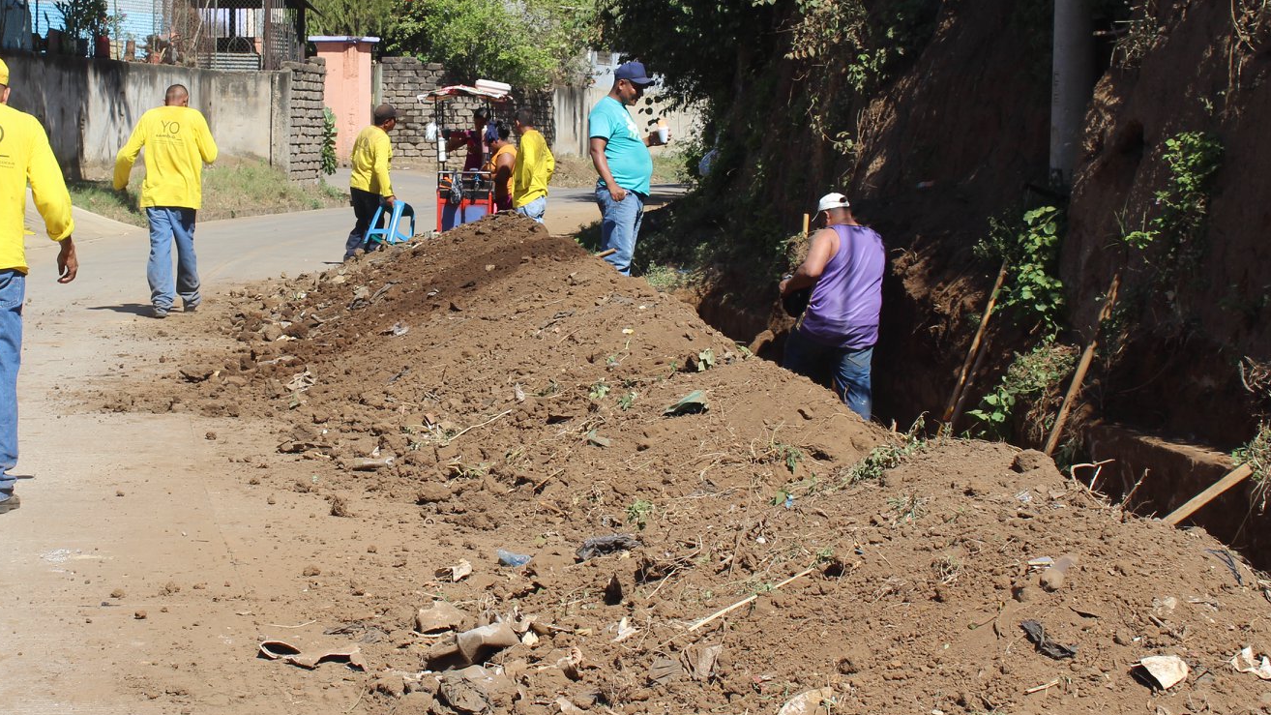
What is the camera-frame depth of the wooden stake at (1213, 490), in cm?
627.7
